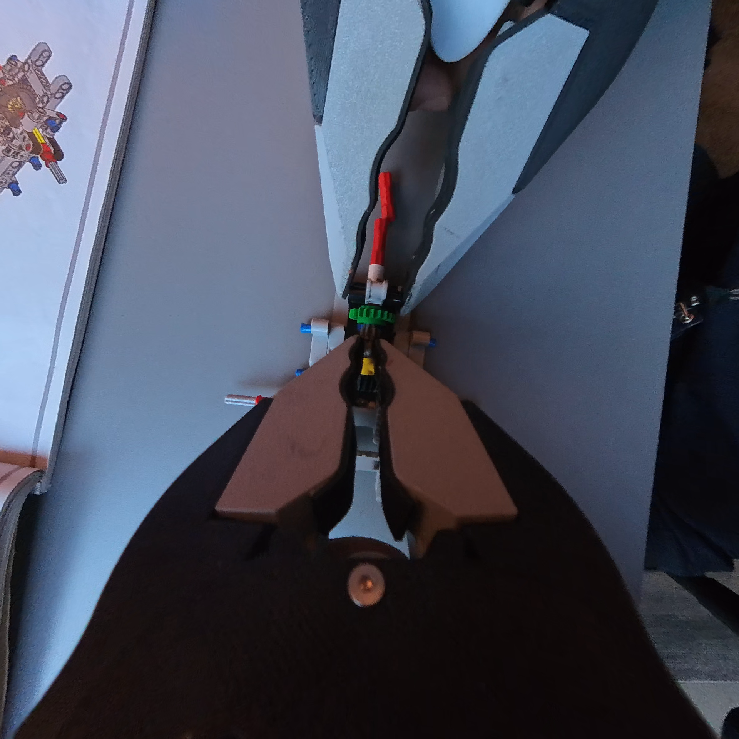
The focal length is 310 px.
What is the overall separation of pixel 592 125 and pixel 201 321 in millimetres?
248

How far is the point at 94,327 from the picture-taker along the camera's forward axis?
0.16 m

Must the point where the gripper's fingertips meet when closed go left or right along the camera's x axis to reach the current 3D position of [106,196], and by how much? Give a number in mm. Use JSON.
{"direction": "left", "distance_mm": 130}

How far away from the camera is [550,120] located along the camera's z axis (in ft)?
0.32

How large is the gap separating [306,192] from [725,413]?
306 millimetres

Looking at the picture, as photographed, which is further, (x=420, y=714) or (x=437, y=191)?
(x=437, y=191)

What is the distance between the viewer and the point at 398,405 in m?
0.09

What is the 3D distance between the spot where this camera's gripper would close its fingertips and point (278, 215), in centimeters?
8.4

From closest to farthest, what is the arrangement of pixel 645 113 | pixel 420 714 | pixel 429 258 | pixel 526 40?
pixel 420 714, pixel 526 40, pixel 429 258, pixel 645 113

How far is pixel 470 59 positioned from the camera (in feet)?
0.40

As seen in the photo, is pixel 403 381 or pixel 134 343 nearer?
pixel 403 381

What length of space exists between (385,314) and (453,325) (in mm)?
54

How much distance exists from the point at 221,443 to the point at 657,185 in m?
0.27

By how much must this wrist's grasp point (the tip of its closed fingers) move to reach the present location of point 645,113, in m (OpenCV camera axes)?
(0.163, -0.136, 0.031)

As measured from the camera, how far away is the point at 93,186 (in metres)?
0.15

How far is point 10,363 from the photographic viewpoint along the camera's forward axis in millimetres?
151

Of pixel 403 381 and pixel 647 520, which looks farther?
pixel 647 520

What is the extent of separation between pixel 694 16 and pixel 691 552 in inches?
16.36

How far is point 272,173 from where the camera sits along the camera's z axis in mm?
165

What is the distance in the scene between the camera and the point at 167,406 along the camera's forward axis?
0.16 metres

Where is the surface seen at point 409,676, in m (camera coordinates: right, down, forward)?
(0.005, 0.041, 0.041)

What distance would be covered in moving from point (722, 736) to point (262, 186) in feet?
1.63

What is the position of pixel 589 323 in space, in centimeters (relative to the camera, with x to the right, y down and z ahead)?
(13.0, -2.7, 18.3)

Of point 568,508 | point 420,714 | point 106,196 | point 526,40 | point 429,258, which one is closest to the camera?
point 420,714

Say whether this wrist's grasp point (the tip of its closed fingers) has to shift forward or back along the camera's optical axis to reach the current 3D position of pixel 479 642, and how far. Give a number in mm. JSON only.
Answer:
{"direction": "back", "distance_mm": 108}

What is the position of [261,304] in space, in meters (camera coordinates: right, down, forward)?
(-0.057, -0.035, 0.166)

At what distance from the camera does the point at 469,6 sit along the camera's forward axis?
98mm
